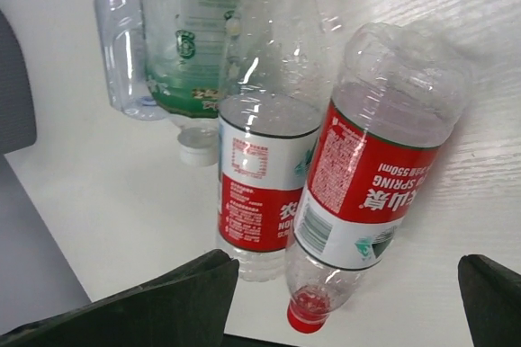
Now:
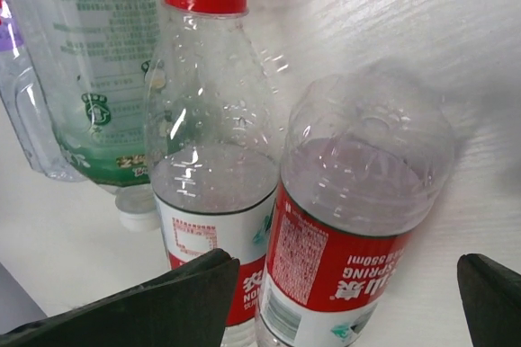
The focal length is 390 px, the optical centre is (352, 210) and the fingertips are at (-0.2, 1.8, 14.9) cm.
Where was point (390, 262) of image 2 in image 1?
[412, 179]
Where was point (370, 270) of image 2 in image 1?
[395, 181]
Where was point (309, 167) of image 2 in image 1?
[358, 83]
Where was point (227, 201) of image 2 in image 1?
[281, 127]
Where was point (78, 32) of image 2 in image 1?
out of view
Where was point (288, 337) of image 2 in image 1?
[317, 250]
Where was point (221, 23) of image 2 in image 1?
out of view
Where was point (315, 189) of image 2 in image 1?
[360, 101]
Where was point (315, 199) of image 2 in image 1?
[359, 109]
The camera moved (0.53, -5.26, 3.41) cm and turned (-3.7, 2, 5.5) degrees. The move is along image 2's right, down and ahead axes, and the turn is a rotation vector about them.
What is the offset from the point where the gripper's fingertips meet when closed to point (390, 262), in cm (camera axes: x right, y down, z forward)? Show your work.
Same point in image 1: (412, 179)
Lens distortion: small
Without the rotation = (412, 179) rotated by (3.7, -2, -5.5) degrees = (394, 149)
Disparity in y = 149 - 262 = -113 px
Pixels from centre = 149 - 210 = -61 px
Depth = (focal length * move down - pixels from centre * move ahead) / disparity = (390 * (-5.26) - (-61) * 3.41) / (-113) = (-2051.4 - (-208.01)) / (-113) = -1843.39 / (-113) = 16.3 cm
Right of the camera = (x - centre x) * depth / focal length = (390 - 352) * 16.3 / 390 = 1.6 cm
Down from the camera = (y - centre y) * depth / focal length = (262 - 210) * 16.3 / 390 = 2.2 cm
From the fingertips = (right, down, depth) - fingertips = (1.6, 2.2, 16.3) - (-0.2, 1.8, 14.9) = (1.8, 0.4, 1.4) cm
Between the fingers? maybe
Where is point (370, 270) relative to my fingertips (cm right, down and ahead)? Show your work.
Same point in image 1: (395, 181)
Lens distortion: small
Without the rotation = (395, 181) rotated by (3.7, -2, -5.5) degrees = (377, 152)
Disparity in y = 152 - 270 = -118 px
Pixels from centre = 152 - 210 = -58 px
Depth = (focal length * move down - pixels from centre * move ahead) / disparity = (390 * (-5.26) - (-58) * 3.41) / (-118) = (-2051.4 - (-197.78)) / (-118) = -1853.62 / (-118) = 15.7 cm
Right of the camera = (x - centre x) * depth / focal length = (370 - 352) * 15.7 / 390 = 0.7 cm
Down from the camera = (y - centre y) * depth / focal length = (270 - 210) * 15.7 / 390 = 2.4 cm
From the fingertips = (right, down, depth) - fingertips = (0.7, 2.4, 15.7) - (-0.2, 1.8, 14.9) = (0.9, 0.6, 0.8) cm
Between the fingers? yes
